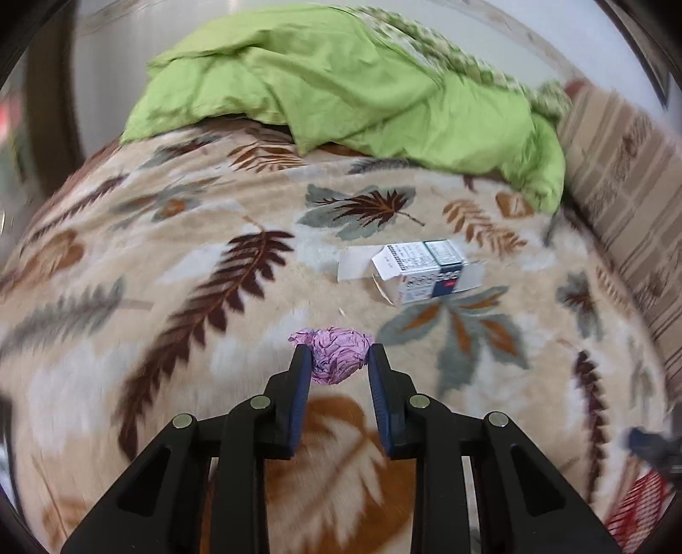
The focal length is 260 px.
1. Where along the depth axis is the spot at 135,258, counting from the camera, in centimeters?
19.6 cm
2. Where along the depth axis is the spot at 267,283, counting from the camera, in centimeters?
20.8 cm
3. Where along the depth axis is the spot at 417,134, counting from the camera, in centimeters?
44.5 cm
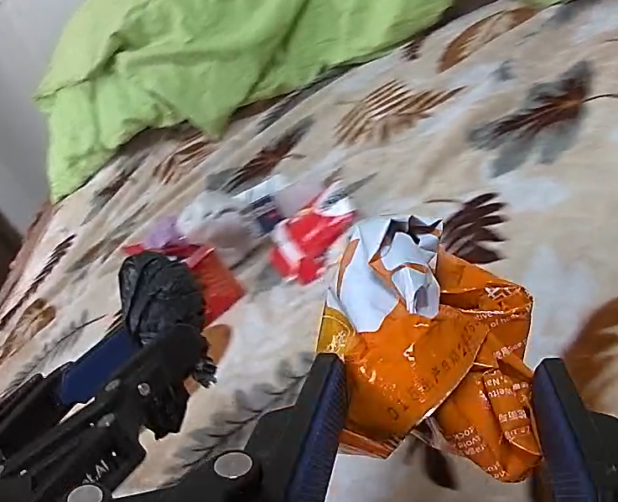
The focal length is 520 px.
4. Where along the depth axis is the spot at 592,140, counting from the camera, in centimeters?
37.0 cm
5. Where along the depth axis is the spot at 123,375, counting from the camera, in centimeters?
19.3 cm
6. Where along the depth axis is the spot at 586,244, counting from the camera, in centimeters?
30.4 cm
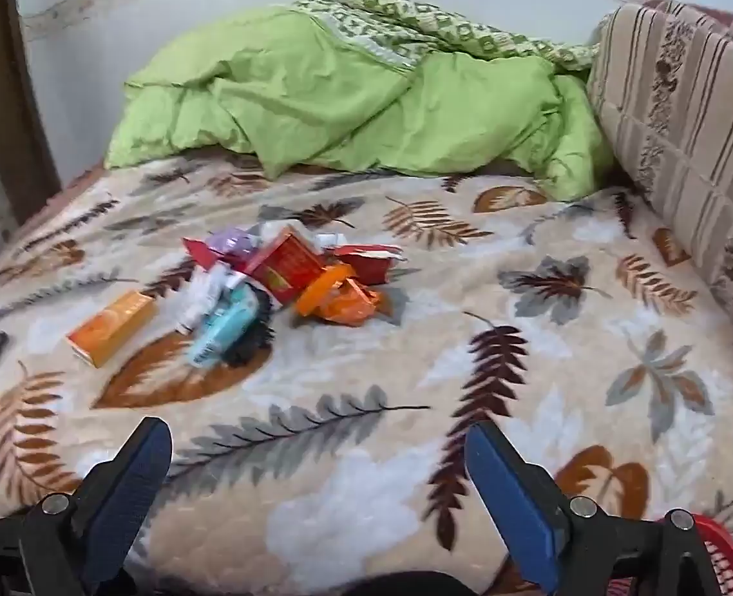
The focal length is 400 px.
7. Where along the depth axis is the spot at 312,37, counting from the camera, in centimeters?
66.6 cm
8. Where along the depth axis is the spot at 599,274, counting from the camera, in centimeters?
47.7 cm
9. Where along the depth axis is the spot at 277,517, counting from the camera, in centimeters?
24.2 cm
